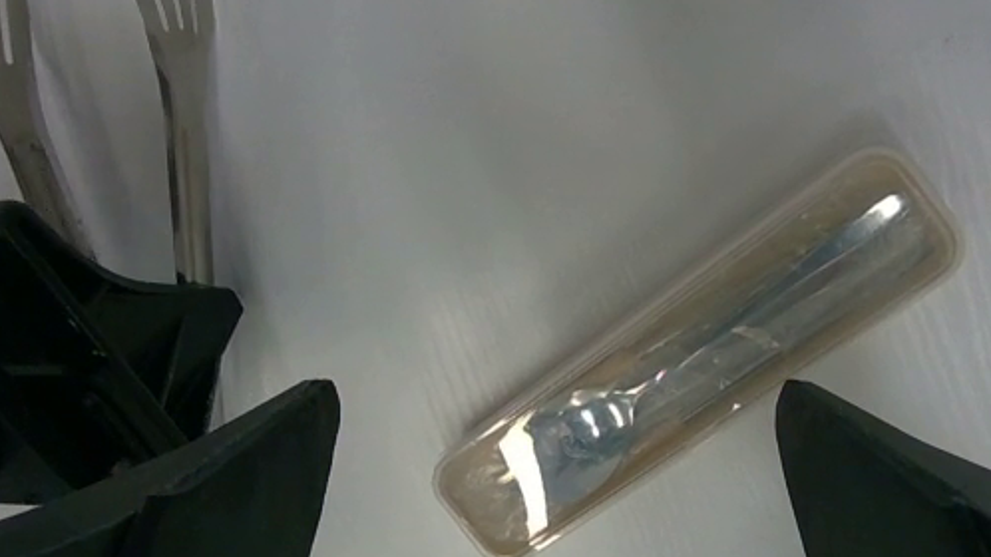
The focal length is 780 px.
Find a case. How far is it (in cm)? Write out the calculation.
Location: (705, 361)
Opposite edges: (459, 521), (928, 193)
Span in the image = √((928 − 459)² + (521 − 193)²) = 572 px
Physical span ≈ 20.2 cm
Distance from the camera = focal length × physical span / span in the image = 780 × 20.2 / 572 = 27.5 cm
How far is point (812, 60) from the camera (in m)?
0.26
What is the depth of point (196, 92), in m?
0.30
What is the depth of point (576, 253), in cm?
28.9
